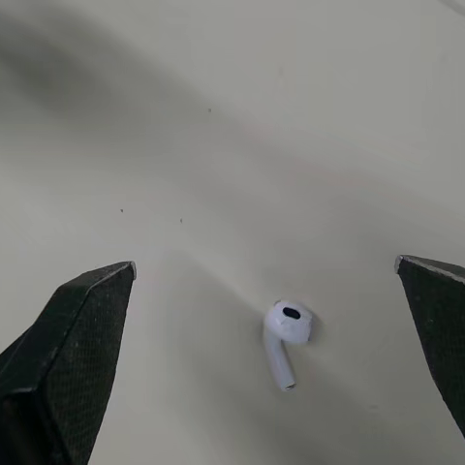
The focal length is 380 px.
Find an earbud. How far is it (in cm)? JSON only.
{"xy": [287, 320], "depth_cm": 13.8}
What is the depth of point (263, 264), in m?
0.147
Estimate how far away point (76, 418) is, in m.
0.066
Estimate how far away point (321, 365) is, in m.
0.131
